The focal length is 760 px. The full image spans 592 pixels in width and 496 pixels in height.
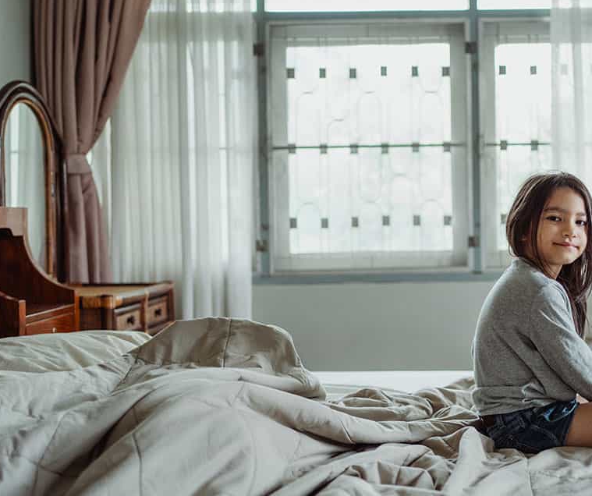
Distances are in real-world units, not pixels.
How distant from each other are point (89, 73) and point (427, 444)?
8.62 feet

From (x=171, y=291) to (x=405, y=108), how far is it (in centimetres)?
141

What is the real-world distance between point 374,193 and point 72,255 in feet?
4.68

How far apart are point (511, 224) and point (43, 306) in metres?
1.56

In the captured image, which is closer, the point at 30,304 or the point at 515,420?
the point at 515,420

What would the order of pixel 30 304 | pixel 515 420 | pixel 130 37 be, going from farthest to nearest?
pixel 130 37, pixel 30 304, pixel 515 420

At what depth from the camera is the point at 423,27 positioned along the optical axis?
3.69 m

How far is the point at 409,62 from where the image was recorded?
3.68 m

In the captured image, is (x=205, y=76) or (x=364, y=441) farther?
(x=205, y=76)

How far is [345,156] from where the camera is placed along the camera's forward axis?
145 inches

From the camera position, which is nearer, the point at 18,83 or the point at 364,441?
the point at 364,441

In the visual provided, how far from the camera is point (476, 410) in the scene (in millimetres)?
1670

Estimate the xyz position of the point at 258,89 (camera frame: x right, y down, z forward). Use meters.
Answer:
(-0.18, -0.77, 3.69)

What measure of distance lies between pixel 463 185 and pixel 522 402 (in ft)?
7.36

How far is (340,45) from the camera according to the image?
3.68 metres

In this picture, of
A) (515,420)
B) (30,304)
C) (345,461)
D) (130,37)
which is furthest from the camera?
(130,37)

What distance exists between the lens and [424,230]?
3695mm

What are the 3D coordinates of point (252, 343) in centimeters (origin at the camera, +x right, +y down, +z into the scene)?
(-9, 20, 157)

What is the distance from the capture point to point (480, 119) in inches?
144

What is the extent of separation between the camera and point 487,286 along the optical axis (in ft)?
12.0

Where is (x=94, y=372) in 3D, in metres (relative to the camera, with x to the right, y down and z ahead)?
(-0.37, 0.23, 1.42)

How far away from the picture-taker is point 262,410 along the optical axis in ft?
3.91

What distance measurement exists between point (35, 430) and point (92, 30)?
9.09 ft
